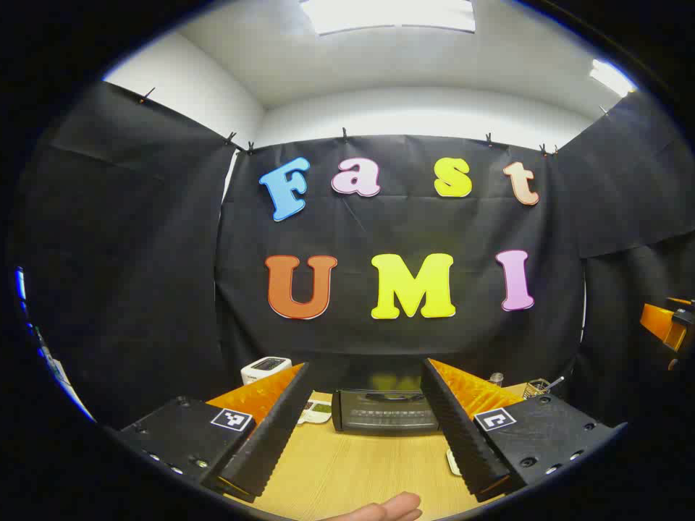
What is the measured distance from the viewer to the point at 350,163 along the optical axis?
1029mm

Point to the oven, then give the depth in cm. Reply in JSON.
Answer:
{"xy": [386, 410], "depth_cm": 45.5}

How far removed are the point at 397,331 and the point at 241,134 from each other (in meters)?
1.87

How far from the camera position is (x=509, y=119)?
3.156 feet

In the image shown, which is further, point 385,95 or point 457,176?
point 385,95

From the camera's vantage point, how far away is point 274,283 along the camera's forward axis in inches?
37.43

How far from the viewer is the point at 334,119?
4.647 feet

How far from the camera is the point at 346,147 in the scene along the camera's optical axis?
1.05 metres

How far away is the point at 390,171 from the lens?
3.272 ft

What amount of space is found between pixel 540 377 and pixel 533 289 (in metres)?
0.46

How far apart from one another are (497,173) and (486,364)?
0.98 meters

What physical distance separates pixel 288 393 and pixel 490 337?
909 mm

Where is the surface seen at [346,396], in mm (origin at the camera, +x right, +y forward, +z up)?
(-11, 471, -374)

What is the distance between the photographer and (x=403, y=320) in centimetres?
85.2

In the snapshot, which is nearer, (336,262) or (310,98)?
(336,262)

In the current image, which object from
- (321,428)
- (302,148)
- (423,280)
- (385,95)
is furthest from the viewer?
(385,95)

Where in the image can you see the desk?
(357, 464)

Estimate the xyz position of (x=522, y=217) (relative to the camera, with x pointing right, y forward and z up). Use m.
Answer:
(0.767, 0.795, 0.225)

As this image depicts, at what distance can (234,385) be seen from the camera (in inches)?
33.98
